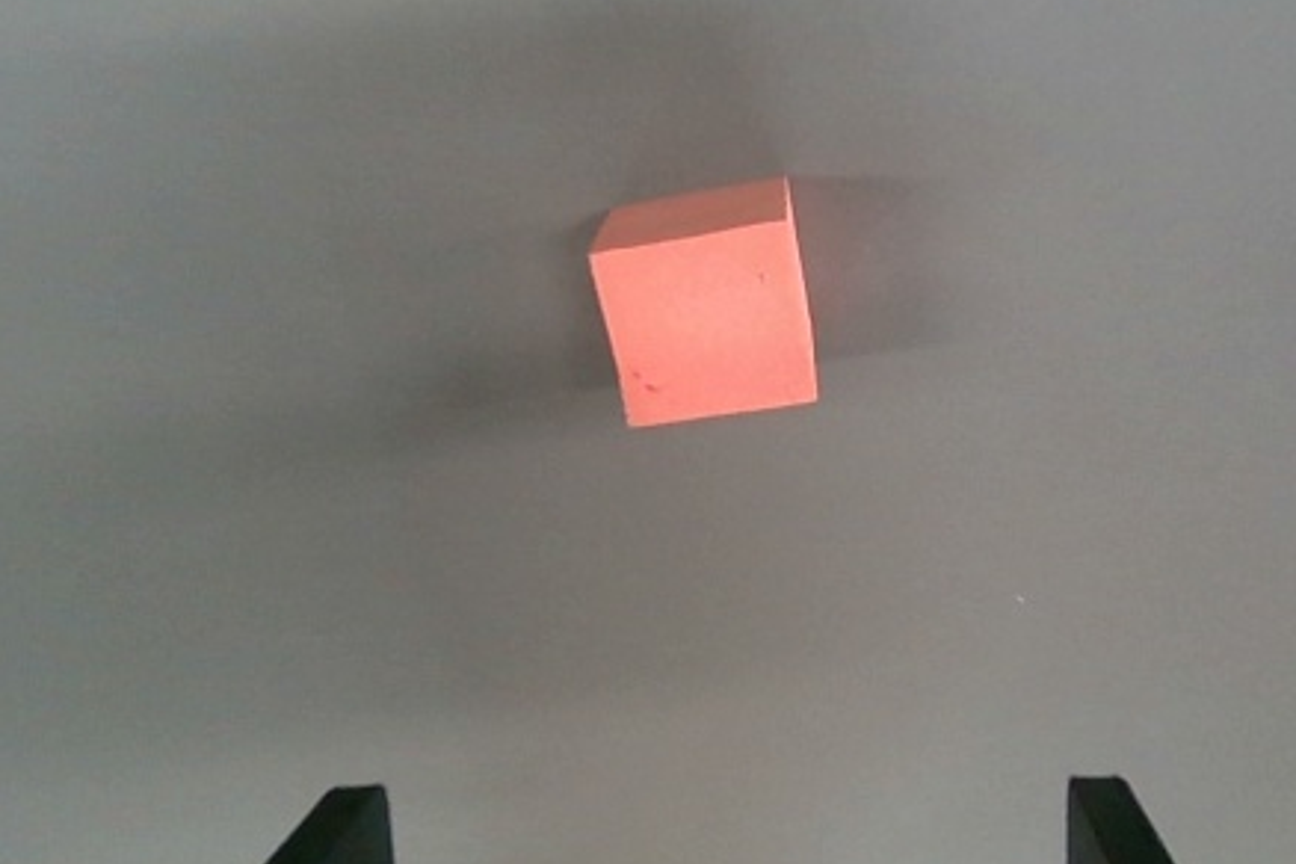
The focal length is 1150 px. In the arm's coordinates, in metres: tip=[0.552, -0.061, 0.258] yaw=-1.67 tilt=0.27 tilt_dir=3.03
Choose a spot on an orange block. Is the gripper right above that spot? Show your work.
Orange block: at (696, 273)
Where the gripper would land: (764, 324)
Error right in the image ~ -0.021 m
Error up in the image ~ 0.016 m
Image right, in the arm's axes = (cos(yaw), sin(yaw)) = (cos(-1.67), sin(-1.67)) = (-0.099, -0.995)
Image up, in the arm's axes = (-sin(yaw), cos(yaw)) = (0.995, -0.099)
Move = error right * image right + error up * image up = -0.021 * (-0.099, -0.995) + 0.016 * (0.995, -0.099) = (0.018, 0.019) m
Goal = tip + move = (0.552, -0.061) + (0.018, 0.019) = (0.570, -0.042) m
Length of the move = sqrt(0.018**2 + 0.019**2) = 0.026 m
Lined up (within 0.02 m)? 0.026 >= 0.02, so no
